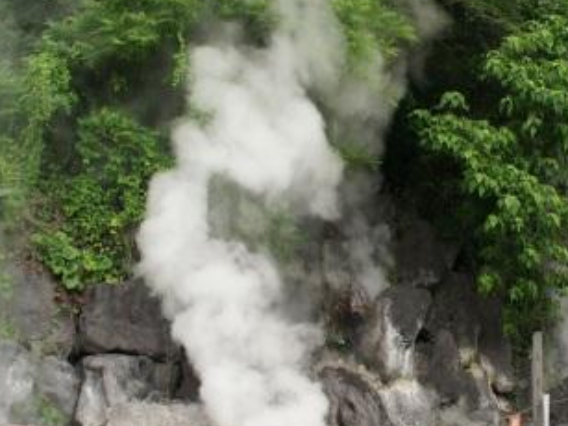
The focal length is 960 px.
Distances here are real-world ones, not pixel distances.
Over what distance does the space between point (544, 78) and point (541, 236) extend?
2.21 meters

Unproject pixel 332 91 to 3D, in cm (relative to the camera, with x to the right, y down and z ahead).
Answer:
(69, -172, 1374)

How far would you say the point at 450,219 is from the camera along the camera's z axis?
1522 centimetres

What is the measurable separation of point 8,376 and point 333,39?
19.6 feet

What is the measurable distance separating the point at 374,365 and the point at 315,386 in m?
1.54

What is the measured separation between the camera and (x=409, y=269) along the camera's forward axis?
1516cm

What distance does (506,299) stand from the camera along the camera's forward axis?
1471 cm

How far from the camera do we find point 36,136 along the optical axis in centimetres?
1285

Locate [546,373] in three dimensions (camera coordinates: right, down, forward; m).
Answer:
(4.50, 2.76, 16.07)

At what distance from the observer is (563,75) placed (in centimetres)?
1309

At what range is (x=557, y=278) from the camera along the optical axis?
13416 millimetres

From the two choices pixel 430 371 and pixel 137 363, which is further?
pixel 430 371

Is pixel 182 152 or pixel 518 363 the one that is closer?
pixel 182 152

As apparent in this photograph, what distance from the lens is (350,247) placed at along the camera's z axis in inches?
576

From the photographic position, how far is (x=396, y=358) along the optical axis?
1384 cm

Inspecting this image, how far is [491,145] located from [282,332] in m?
3.80

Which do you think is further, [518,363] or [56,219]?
[518,363]

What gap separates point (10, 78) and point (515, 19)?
23.6ft

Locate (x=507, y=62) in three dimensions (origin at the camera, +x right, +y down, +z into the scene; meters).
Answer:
(3.14, -2.13, 13.30)

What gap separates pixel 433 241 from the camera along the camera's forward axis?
1549 cm

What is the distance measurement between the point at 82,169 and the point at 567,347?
889cm
